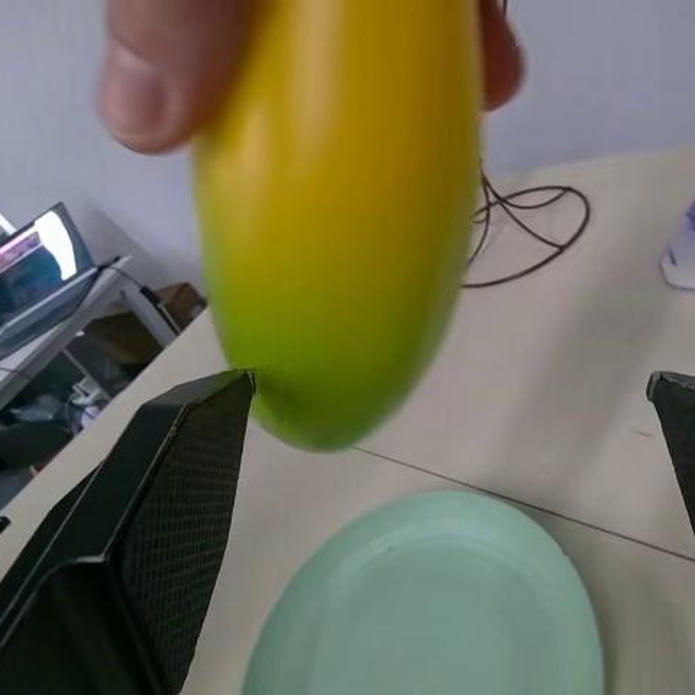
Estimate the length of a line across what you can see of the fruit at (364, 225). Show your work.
Real size ≈ 4.3 cm
Edge pixels: (199, 225), (469, 225)
Size in pixels = 469 - 199 = 270 px
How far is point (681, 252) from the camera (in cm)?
40.0
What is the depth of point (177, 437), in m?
0.07
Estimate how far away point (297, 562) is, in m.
0.39
